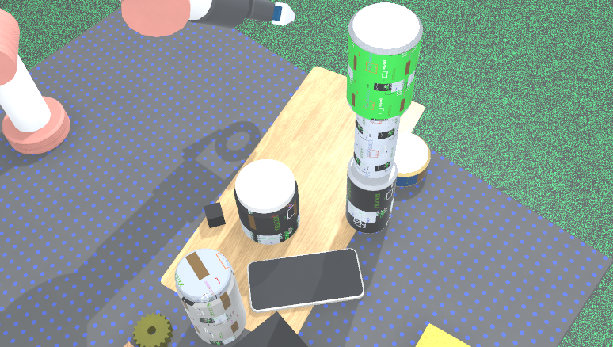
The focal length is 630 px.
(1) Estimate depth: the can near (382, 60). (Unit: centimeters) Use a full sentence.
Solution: The z-distance from the camera to the can near (382, 60) is 61.9 centimetres.
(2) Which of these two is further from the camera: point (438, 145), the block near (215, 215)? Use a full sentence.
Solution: Between the block near (215, 215) and point (438, 145), the one that lies farther from the camera is point (438, 145).
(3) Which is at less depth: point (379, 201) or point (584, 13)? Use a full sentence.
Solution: From the camera's viewpoint, the closer of point (379, 201) and point (584, 13) is point (379, 201).
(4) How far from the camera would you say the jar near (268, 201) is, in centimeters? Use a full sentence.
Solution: In camera coordinates, the jar near (268, 201) has a depth of 83.1 centimetres.
